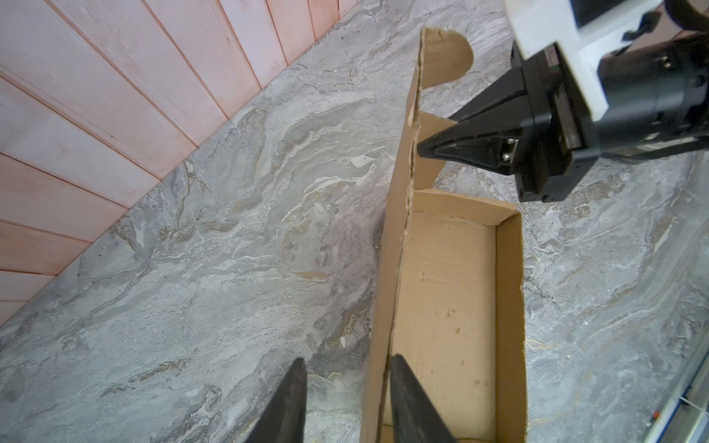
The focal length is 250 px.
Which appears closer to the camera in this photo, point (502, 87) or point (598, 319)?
point (502, 87)

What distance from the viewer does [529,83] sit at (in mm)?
163

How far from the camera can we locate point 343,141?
40.8 centimetres

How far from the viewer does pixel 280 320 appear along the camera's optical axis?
346 mm

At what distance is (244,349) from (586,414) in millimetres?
443

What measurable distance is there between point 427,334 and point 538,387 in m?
0.153

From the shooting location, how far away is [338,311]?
13.64 inches

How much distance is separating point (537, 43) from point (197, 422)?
470 mm

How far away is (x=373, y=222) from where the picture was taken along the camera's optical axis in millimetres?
374

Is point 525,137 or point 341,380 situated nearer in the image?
point 525,137

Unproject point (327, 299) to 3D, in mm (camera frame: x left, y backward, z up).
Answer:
(27, -351, -94)

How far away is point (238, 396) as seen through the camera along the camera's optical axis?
0.326m

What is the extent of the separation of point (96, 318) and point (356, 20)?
62.4cm

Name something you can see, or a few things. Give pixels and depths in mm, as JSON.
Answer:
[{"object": "silver screw", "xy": [507, 157], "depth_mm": 196}]

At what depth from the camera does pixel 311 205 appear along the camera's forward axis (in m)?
0.384

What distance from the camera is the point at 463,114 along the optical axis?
18.9cm

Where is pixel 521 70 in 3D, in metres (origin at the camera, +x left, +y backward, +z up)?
(-0.118, -0.168, 0.100)

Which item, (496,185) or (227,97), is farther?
(227,97)
